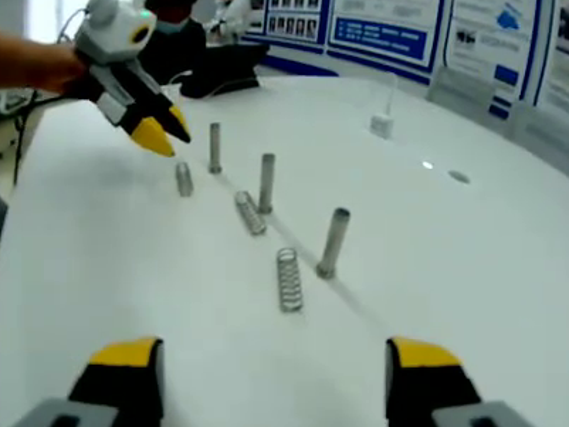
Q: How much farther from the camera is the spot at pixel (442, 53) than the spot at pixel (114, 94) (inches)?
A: 60.1
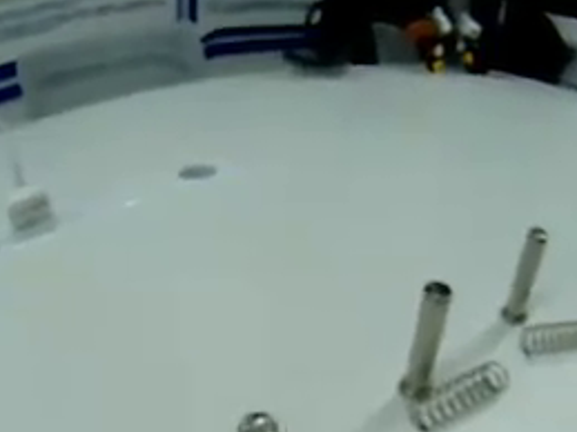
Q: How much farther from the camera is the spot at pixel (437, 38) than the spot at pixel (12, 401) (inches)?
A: 45.7
